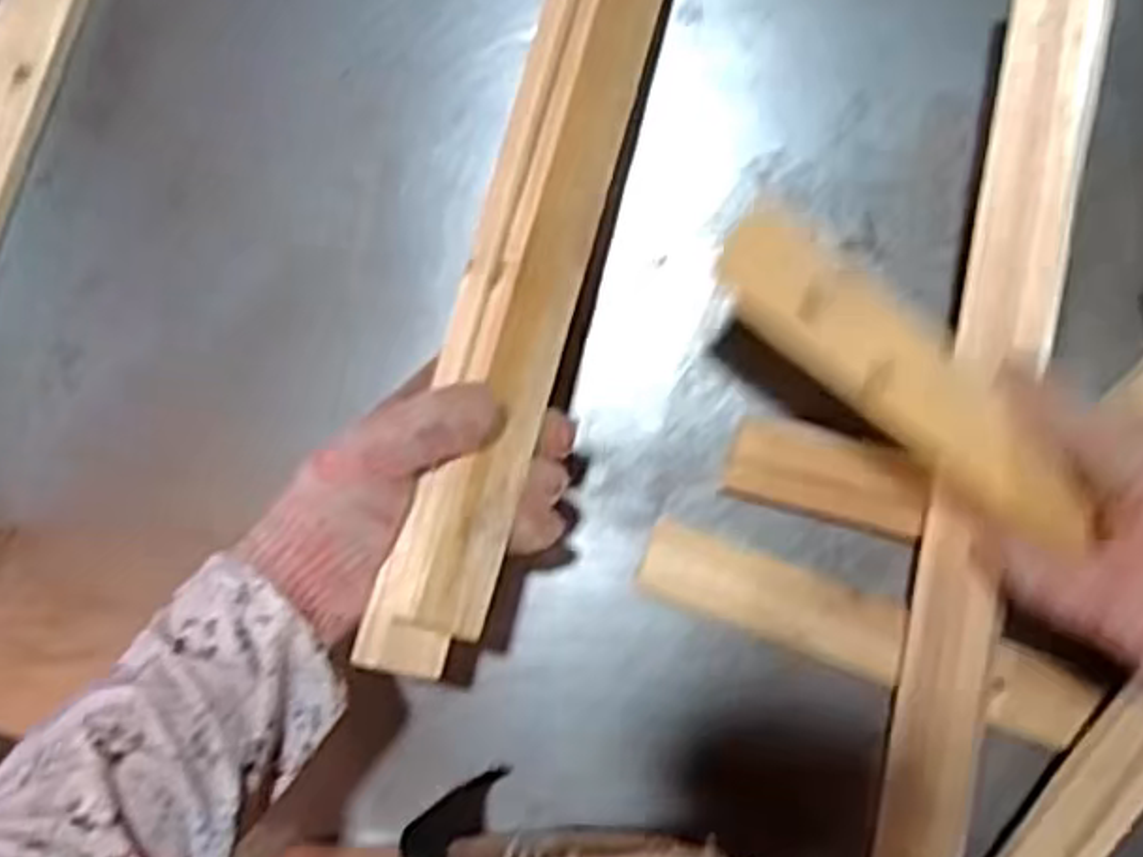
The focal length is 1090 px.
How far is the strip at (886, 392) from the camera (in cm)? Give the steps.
Edges: (726, 233), (1093, 535)
Physical span: about 20.1 cm
Apparent span = sqrt((1093 - 726)^2 + (535 - 233)^2) = 475 px
Depth = focal length * physical span / apparent span = 1090 * 20.1 / 475 = 46.1 cm
